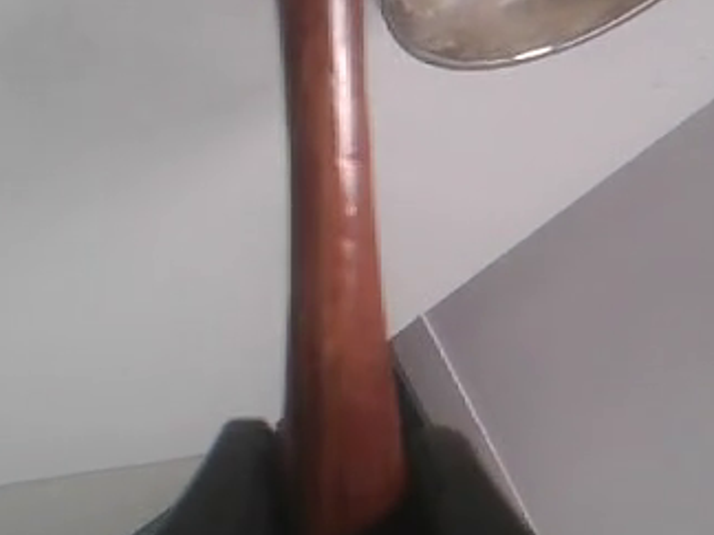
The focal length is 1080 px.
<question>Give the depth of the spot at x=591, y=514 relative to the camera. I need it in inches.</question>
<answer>42.0 in.</answer>
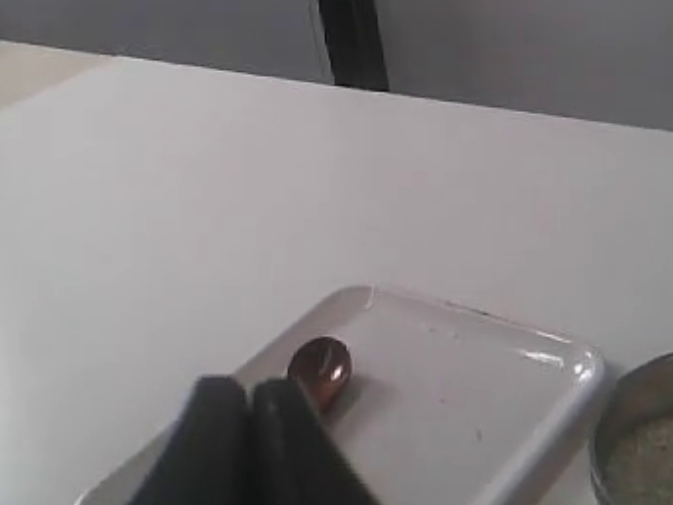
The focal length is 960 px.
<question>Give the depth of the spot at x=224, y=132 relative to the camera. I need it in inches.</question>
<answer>40.1 in.</answer>
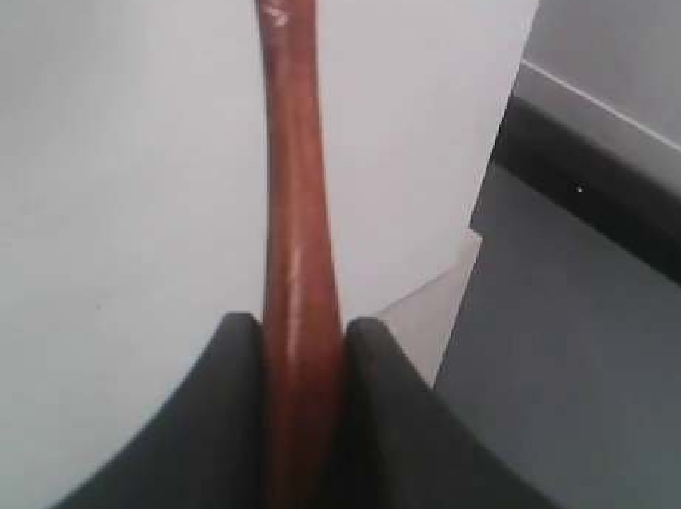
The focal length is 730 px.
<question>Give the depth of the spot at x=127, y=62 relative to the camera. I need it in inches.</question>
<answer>12.5 in.</answer>
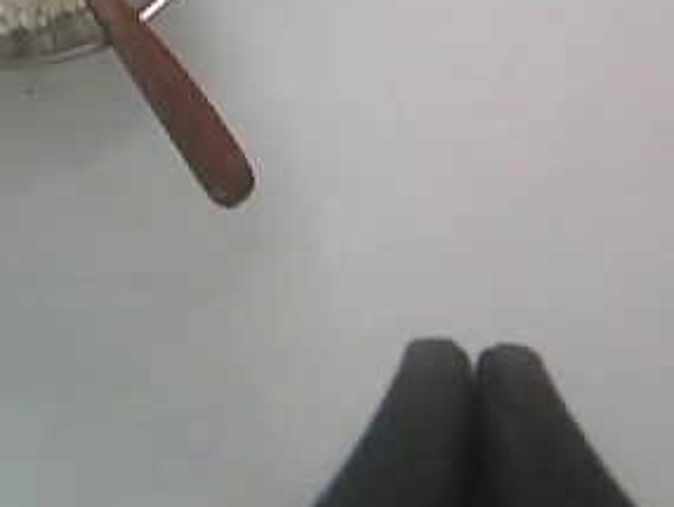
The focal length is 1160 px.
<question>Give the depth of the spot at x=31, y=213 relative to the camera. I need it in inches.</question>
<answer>16.4 in.</answer>
